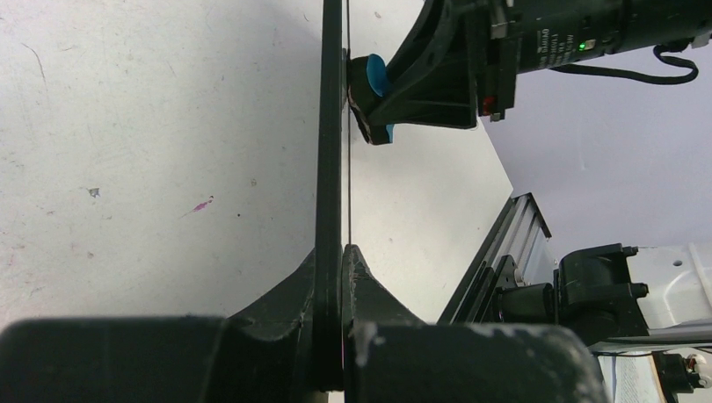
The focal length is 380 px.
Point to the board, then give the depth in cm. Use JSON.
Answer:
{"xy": [331, 124], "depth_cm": 9.6}

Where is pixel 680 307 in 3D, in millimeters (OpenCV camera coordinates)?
(286, 94, 331)

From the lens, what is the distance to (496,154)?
64.1cm

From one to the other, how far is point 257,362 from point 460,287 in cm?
40.0

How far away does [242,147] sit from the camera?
25.9cm

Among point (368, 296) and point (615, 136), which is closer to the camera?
point (368, 296)

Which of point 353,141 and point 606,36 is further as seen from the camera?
point 353,141

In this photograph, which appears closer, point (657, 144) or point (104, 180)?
point (104, 180)

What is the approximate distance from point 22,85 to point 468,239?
1.397 feet

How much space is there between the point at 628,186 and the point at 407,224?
17.47 inches

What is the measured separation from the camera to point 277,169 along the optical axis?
0.276 m

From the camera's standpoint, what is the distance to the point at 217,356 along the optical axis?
0.112 feet

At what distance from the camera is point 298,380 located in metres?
0.059

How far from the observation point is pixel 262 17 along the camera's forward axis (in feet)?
1.033

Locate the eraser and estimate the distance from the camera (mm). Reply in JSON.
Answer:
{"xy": [374, 75], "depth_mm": 269}

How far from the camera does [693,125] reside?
1.735ft

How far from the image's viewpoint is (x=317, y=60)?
35.2cm

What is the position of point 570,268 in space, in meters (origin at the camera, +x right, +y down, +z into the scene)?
(0.222, 0.069, 0.390)

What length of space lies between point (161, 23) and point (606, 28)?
265 mm
